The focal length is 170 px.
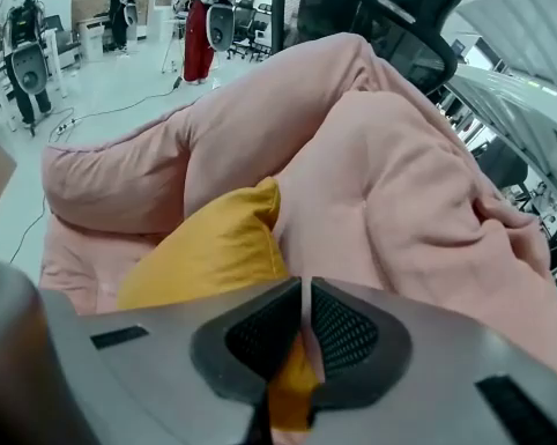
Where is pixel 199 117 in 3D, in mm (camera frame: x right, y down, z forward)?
(-120, -146, 217)

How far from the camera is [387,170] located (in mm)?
97

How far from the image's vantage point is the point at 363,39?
138mm

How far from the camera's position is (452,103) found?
1.944 meters

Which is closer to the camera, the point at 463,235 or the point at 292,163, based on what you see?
the point at 463,235

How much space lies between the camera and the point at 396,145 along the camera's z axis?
0.095m

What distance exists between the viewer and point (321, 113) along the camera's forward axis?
16.5cm

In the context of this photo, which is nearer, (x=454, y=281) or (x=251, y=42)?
(x=454, y=281)

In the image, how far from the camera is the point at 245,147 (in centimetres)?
21.1

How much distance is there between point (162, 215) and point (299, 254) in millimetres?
290

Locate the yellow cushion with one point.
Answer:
[214,245]

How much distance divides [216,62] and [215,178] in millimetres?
2995

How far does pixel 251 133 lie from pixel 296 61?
0.358 ft

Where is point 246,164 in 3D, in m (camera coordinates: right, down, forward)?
(-0.044, -0.076, 0.224)

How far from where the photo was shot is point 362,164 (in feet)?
0.367

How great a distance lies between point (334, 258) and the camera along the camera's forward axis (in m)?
0.122

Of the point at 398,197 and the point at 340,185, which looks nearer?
the point at 398,197

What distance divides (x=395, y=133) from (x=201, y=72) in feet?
7.398
